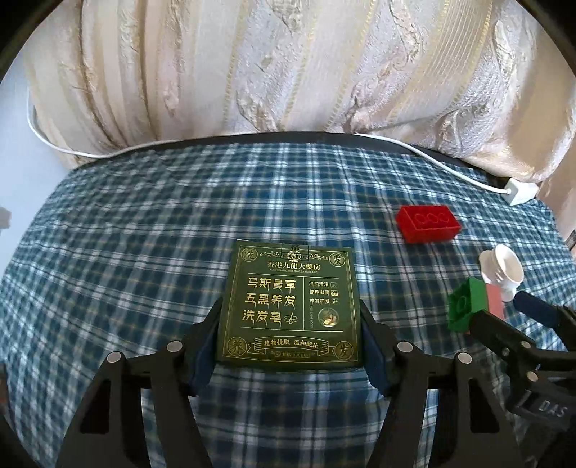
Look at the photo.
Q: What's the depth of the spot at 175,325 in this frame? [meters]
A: 0.134 m
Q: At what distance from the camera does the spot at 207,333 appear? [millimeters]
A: 81 mm
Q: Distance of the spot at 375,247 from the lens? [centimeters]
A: 18.0 cm
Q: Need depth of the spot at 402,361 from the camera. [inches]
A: 2.6 in
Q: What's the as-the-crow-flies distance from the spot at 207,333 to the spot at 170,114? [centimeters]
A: 37.6 cm
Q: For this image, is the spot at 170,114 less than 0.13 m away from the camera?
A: no
